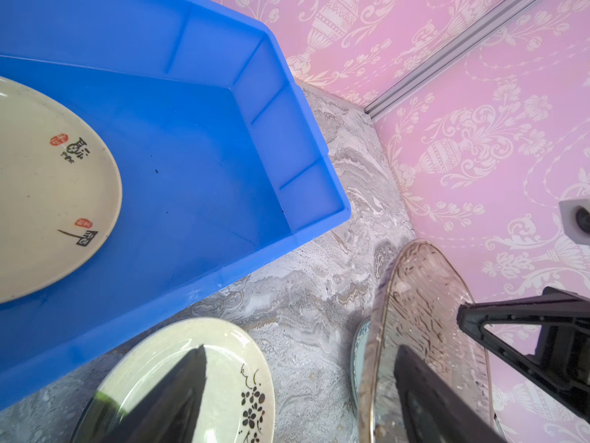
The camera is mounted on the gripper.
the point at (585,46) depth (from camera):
0.449 meters
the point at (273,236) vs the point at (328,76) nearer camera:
The point at (273,236)
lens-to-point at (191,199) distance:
0.264 meters
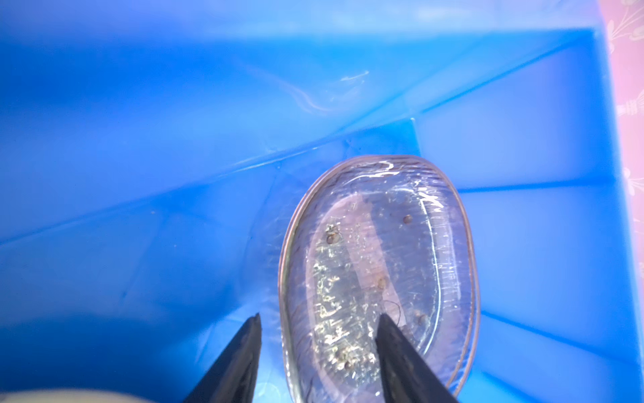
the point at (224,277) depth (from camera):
0.105 meters
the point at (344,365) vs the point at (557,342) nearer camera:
The point at (344,365)
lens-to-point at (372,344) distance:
0.113 meters
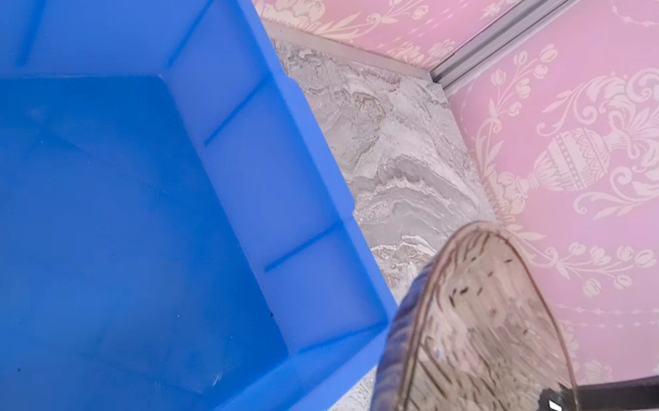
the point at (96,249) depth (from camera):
0.258 meters
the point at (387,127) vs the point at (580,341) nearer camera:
The point at (387,127)
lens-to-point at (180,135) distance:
0.326 meters
